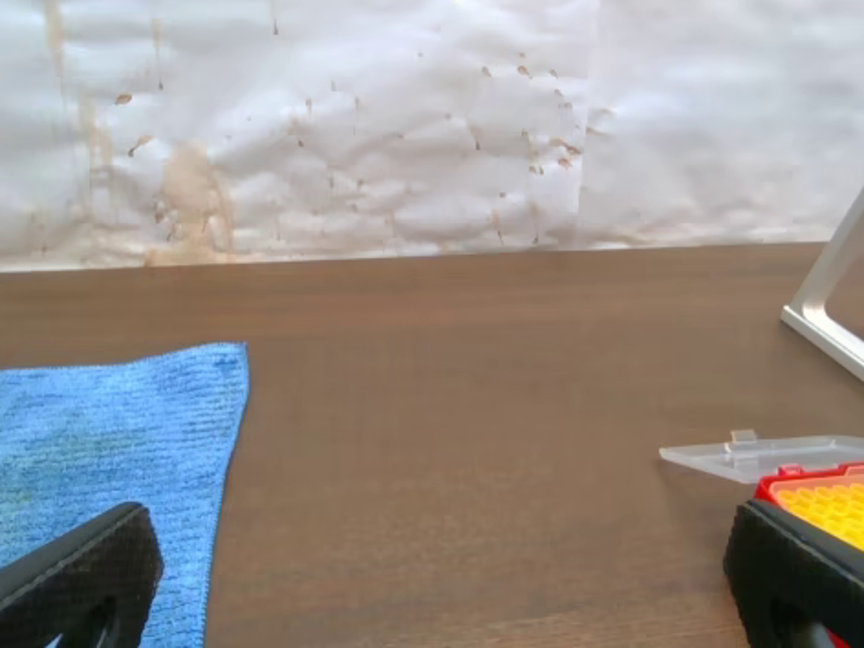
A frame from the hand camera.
Q: Which side of centre, left or right, is the only one the part of the cloth seen at (22, 467) is absent from?
A: right
Q: Suppose a robot must pull the cloth seen at (22, 467), not push it, so it lines up with the image centre. Which side of the cloth seen at (22, 467) should the gripper hold, left or right?
A: right
